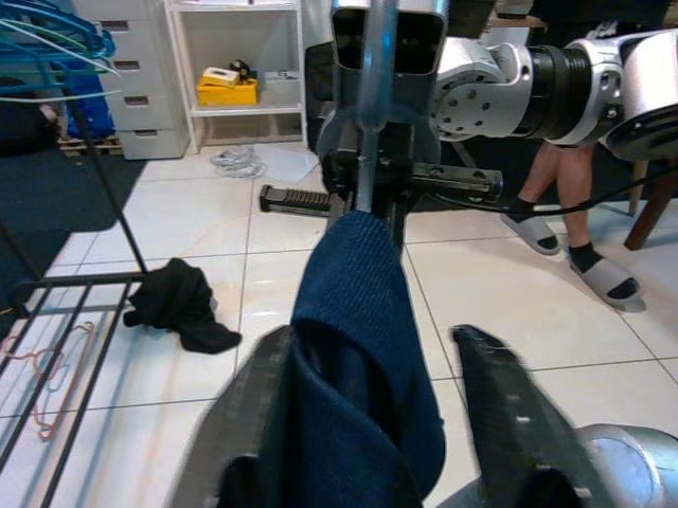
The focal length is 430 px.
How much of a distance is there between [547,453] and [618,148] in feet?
0.940

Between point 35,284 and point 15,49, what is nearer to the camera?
point 15,49

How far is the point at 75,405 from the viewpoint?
1.015m

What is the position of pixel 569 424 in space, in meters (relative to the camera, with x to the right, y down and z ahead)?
(0.038, 0.028, 0.071)

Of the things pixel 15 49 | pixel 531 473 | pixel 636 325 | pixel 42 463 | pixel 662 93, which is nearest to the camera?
pixel 531 473

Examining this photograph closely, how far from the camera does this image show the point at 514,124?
0.283m

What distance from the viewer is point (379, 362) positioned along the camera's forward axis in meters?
0.087

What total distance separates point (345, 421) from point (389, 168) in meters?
0.128

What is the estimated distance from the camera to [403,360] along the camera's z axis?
0.101 m

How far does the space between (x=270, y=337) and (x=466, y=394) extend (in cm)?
4.2

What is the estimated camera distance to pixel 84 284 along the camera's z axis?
114.5cm

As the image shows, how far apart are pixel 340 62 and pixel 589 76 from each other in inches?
6.81

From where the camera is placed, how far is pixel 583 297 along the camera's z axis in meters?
1.353

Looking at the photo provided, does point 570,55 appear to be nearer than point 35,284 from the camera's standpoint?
Yes

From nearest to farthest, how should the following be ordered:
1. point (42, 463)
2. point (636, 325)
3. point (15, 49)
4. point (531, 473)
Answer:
point (531, 473), point (15, 49), point (42, 463), point (636, 325)

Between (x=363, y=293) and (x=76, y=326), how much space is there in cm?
134.0

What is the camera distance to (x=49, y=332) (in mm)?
1166

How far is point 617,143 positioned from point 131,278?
116.8 centimetres

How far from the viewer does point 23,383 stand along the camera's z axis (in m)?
1.045

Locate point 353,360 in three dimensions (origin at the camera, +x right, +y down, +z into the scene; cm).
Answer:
(0.2, 2.1, 8.6)

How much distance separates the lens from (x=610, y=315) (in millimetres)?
1292

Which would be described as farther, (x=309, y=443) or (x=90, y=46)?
(x=90, y=46)

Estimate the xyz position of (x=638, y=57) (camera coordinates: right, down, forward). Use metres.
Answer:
(0.179, -0.119, 0.260)
